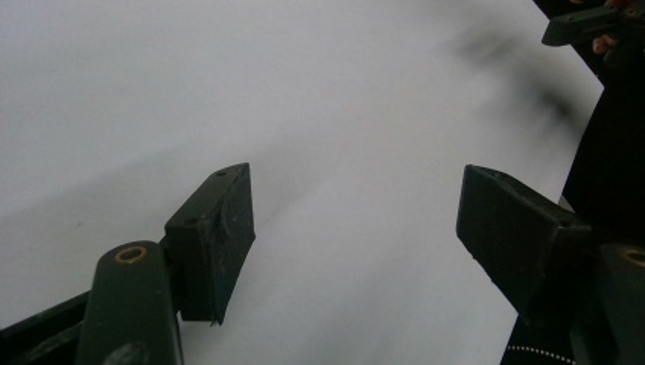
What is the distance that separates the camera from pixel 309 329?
14.4 centimetres

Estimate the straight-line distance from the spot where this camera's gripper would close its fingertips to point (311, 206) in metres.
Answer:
0.060

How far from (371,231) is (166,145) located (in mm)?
111

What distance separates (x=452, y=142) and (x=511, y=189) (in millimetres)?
173

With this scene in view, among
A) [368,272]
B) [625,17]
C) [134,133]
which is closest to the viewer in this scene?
[134,133]

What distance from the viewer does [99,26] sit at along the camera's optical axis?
0.151m

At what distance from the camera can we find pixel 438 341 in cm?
17.4

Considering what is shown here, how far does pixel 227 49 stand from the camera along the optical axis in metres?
0.180

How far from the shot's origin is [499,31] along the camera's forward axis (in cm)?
36.3

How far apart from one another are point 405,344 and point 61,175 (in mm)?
167

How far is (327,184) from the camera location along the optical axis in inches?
7.02

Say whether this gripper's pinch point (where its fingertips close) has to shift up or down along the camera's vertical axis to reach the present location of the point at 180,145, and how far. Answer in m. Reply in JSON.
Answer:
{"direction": "up", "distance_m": 0.019}

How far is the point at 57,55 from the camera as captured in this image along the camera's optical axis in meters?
0.137

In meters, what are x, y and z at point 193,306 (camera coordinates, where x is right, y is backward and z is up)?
(-0.029, -0.073, -0.028)

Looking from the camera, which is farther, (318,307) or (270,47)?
(270,47)

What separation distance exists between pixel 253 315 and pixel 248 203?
5.7cm

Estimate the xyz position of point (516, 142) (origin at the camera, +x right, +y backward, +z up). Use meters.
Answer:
(0.172, -0.291, 0.036)

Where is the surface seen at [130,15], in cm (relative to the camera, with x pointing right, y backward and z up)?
(-9.4, -16.0, 8.2)

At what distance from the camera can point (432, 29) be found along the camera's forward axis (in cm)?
29.6

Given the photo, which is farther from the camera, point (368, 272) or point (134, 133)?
point (368, 272)

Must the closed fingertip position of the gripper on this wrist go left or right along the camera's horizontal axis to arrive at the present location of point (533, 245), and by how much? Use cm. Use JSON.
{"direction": "right", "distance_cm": 3.8}

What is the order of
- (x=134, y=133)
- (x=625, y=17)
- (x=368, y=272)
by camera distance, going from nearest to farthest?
(x=134, y=133)
(x=368, y=272)
(x=625, y=17)

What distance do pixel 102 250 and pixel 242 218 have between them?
64 millimetres

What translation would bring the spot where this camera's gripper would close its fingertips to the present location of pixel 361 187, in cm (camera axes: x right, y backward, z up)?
(1.2, -7.7, -0.1)

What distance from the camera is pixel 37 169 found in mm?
120

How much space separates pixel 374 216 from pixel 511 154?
168 millimetres

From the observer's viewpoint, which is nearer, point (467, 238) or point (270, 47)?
point (467, 238)
